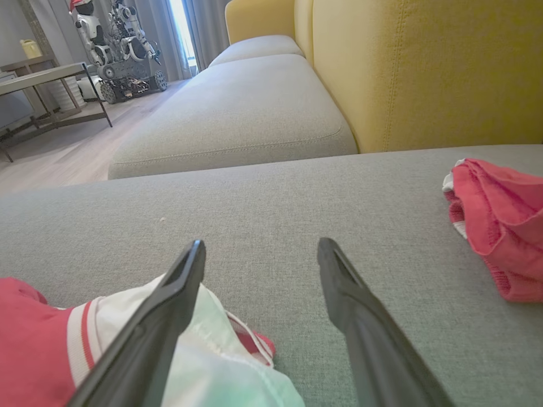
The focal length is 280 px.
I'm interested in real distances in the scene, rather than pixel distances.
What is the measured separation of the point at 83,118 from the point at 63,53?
160.6cm

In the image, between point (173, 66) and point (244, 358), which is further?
point (173, 66)

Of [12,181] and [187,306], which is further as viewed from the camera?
[12,181]

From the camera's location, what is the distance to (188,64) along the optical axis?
348.8 centimetres

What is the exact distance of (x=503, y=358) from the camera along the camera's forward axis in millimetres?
150

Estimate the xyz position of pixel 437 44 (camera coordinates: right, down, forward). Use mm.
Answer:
(244, -234, 432)

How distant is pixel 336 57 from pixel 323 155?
0.37 metres

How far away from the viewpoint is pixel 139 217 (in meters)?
0.31

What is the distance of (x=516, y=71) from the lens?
0.44 m

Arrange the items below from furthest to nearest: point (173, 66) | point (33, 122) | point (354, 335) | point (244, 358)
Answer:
point (173, 66)
point (33, 122)
point (244, 358)
point (354, 335)

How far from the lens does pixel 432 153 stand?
38.5 centimetres

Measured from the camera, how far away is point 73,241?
286mm

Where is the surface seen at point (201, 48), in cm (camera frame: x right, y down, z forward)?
(-83.3, -183.4, 339.5)

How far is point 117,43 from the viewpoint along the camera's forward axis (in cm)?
299.9

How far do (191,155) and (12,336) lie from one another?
0.49m

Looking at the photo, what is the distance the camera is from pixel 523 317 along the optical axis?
0.546 ft

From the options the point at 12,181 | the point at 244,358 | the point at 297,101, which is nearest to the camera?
the point at 244,358

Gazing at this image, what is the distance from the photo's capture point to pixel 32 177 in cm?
152.1

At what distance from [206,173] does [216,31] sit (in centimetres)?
353.1

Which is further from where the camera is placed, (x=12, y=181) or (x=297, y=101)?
(x=12, y=181)

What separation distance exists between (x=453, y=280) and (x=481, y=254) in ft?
0.14

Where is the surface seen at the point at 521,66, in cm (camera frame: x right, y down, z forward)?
(37.9, -20.8, 43.9)

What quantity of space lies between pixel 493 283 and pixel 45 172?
6.680 feet
